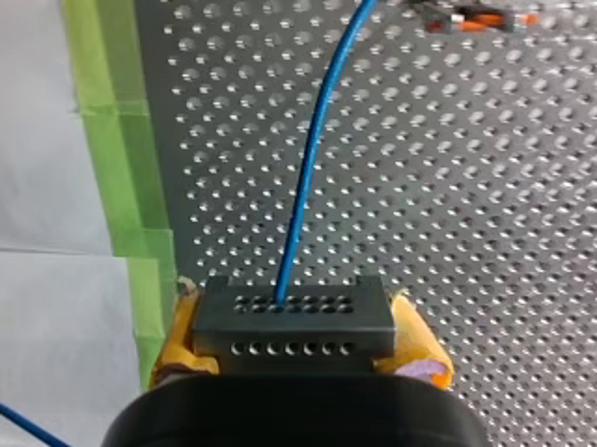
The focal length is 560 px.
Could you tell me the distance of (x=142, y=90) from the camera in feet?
1.32

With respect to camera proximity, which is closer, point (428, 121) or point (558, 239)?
point (428, 121)

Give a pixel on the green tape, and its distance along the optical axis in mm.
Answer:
[116,168], 430 mm

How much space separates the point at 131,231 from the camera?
452 mm

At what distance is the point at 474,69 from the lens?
1.264 ft

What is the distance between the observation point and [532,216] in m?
0.43

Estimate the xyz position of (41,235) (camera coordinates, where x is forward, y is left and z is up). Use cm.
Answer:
(46.0, 21.2, -1.0)

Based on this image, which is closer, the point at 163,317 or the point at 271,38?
the point at 271,38

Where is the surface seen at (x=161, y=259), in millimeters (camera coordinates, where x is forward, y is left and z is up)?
(461, 113, -30)

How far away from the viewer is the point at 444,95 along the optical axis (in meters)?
0.39

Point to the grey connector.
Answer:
[293,323]

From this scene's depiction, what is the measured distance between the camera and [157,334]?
494mm

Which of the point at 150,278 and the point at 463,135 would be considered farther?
the point at 150,278

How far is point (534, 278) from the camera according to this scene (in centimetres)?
44.9

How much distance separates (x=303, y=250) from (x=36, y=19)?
25.3cm

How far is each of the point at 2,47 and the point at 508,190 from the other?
37.8 centimetres

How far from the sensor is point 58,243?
18.17 inches

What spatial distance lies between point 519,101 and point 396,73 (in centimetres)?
8.7

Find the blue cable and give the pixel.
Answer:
(312, 159)

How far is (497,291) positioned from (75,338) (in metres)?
0.37
